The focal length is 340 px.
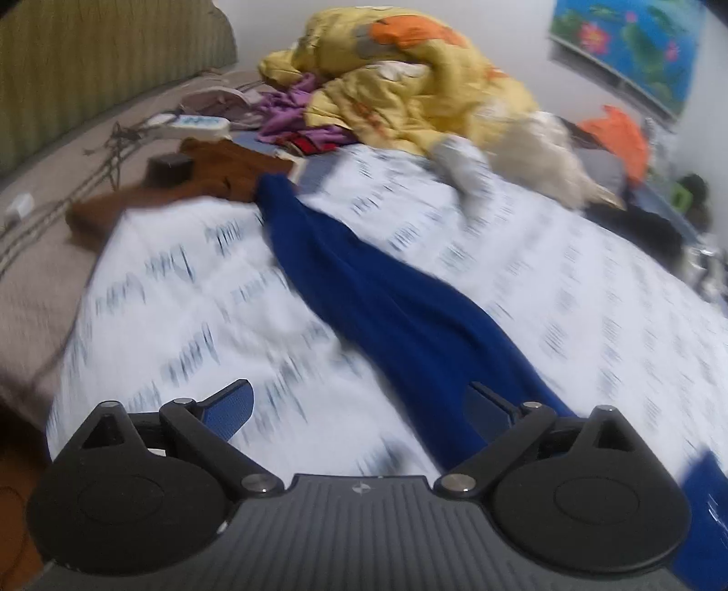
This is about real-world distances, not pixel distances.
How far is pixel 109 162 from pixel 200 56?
108.7 cm

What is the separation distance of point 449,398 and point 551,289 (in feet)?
0.590

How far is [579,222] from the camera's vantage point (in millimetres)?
417

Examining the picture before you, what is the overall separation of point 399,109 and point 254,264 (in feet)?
1.379

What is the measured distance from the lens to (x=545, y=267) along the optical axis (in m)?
0.306

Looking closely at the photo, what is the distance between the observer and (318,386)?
0.602 feet

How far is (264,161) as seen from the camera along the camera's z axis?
37.2 cm

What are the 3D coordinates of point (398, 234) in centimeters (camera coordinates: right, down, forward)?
(3.4, -6.0, 28.2)

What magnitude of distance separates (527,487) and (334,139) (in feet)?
1.522

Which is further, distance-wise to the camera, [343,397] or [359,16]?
[359,16]

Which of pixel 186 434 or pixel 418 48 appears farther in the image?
pixel 418 48

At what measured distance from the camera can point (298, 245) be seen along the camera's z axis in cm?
24.3

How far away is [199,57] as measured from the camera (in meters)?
1.008

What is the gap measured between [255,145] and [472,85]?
1.341 feet

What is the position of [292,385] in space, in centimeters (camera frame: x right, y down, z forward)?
(-3.6, 4.5, 18.1)

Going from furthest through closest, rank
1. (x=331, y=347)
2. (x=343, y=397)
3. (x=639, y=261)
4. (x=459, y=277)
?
(x=639, y=261), (x=459, y=277), (x=331, y=347), (x=343, y=397)

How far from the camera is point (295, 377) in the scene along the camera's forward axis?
0.185 m

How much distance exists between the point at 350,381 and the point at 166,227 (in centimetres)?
17.1

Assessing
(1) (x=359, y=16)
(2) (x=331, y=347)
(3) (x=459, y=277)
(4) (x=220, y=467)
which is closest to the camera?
(4) (x=220, y=467)

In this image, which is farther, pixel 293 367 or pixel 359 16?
pixel 359 16

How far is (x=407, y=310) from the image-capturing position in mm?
218

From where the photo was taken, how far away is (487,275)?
271 mm

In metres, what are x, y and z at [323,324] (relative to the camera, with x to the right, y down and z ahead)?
(-0.022, 0.013, 0.214)
